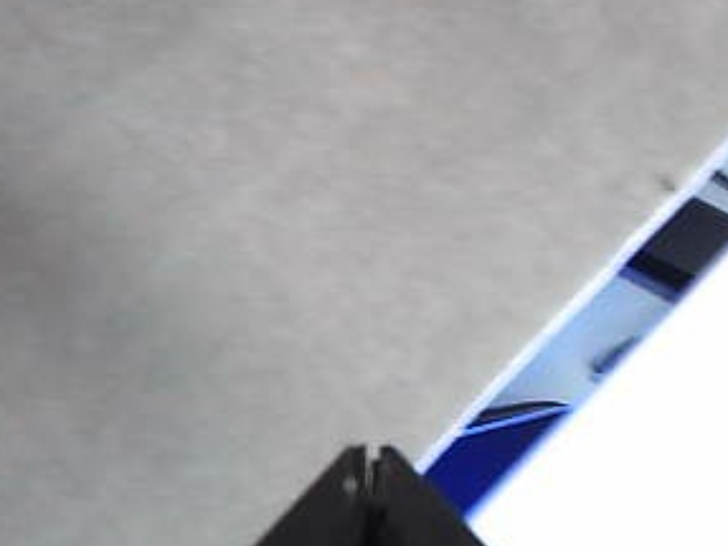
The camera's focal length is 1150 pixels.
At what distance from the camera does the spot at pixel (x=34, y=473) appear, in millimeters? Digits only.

383

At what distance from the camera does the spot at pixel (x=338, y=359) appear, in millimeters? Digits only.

413

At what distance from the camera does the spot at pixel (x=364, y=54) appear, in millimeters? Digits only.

449

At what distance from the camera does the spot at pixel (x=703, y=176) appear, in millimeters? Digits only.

464

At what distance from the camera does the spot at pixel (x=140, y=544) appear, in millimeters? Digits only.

383

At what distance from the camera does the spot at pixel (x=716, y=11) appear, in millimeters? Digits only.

487

